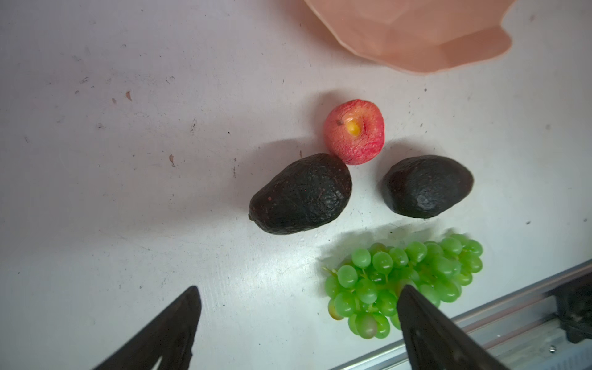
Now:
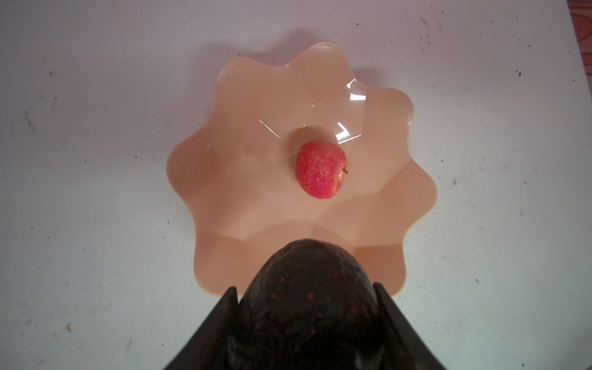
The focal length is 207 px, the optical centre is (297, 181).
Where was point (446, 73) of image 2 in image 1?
out of view
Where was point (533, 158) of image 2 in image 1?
out of view
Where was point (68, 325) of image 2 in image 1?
[128, 92]
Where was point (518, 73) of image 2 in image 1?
out of view
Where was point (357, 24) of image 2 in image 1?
out of view
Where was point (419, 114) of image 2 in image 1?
out of view
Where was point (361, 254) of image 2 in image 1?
[448, 48]
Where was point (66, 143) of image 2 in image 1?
out of view
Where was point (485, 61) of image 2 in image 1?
out of view
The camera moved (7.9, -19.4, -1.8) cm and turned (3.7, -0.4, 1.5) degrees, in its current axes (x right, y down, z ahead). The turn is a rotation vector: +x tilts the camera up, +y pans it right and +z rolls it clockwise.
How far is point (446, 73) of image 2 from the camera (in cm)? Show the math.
Same point in image 1: out of view, so can't triangulate
Depth ≈ 31.1 cm
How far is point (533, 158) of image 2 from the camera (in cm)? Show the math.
Same point in image 1: out of view, so can't triangulate
Depth ≈ 33.0 cm
